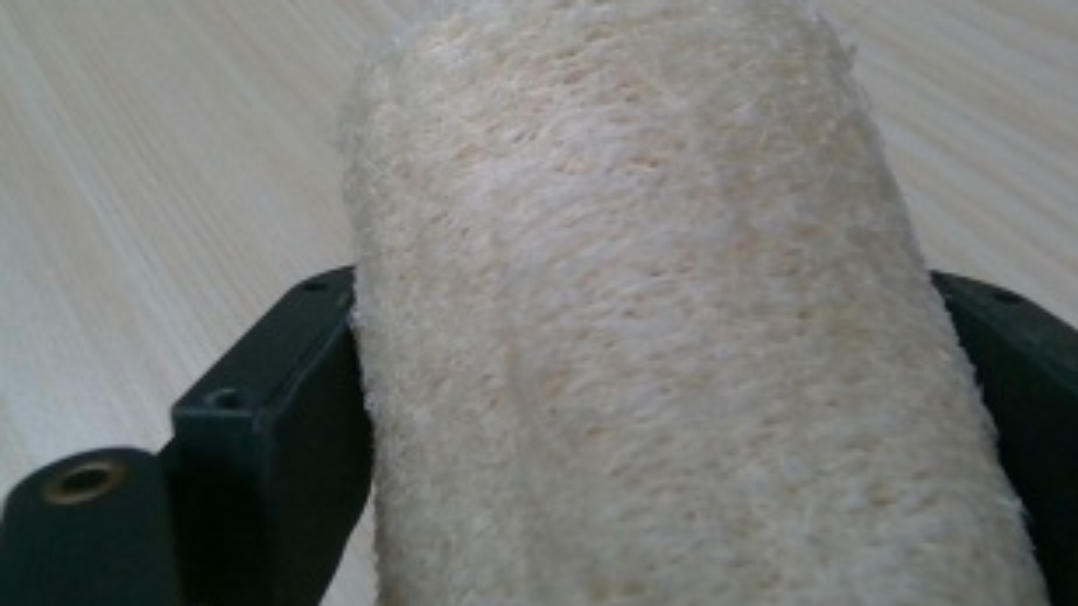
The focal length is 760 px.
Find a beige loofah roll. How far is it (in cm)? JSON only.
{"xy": [694, 492], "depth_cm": 5.6}
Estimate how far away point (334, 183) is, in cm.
17.9
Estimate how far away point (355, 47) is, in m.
0.200
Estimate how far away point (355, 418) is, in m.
0.084
